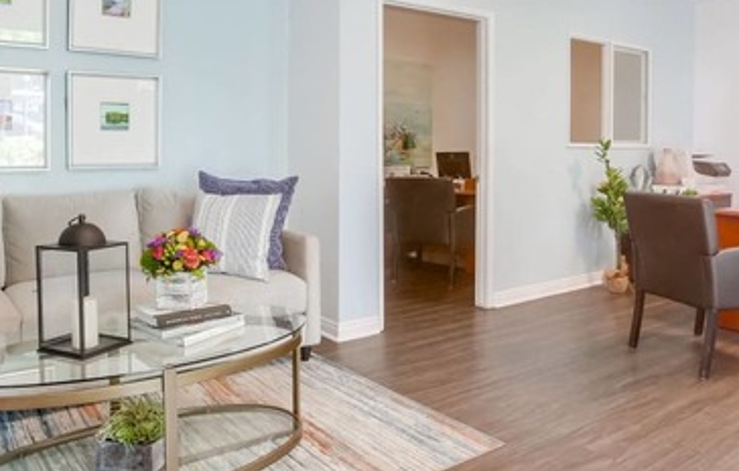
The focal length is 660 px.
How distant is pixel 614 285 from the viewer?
17.0 feet

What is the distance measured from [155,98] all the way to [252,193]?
2.88 feet

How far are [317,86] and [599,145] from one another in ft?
8.55

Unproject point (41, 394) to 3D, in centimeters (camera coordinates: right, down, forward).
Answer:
(-96, 46, 205)

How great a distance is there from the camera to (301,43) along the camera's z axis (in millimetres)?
4186

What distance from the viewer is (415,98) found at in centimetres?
782

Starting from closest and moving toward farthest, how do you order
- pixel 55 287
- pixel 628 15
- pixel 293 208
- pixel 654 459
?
pixel 654 459 < pixel 55 287 < pixel 293 208 < pixel 628 15

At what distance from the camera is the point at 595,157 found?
213 inches

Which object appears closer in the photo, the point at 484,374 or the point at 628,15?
the point at 484,374

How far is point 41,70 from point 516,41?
3098 millimetres

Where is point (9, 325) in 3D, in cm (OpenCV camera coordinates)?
(-148, 36, 285)

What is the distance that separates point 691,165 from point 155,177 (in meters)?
4.39

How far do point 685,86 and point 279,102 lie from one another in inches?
166

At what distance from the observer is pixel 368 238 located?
163 inches

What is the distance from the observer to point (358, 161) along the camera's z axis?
404cm

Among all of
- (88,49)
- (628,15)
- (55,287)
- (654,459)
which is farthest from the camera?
(628,15)

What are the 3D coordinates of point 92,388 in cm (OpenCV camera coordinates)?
(-82, 45, 206)

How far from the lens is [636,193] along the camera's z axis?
11.7 ft

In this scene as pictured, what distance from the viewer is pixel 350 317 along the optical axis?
410 centimetres

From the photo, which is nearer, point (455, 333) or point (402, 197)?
point (455, 333)

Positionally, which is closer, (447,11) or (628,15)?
(447,11)

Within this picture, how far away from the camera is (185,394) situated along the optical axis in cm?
322

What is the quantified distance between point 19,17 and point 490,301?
3.41m
